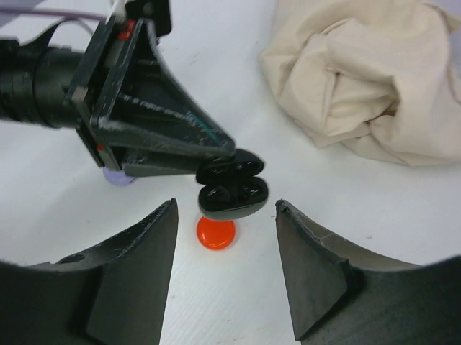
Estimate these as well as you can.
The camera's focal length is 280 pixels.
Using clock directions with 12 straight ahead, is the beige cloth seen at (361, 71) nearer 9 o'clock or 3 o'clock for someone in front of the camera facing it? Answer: 9 o'clock.
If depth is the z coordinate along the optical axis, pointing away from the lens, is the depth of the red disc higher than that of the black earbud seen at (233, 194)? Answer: Yes.
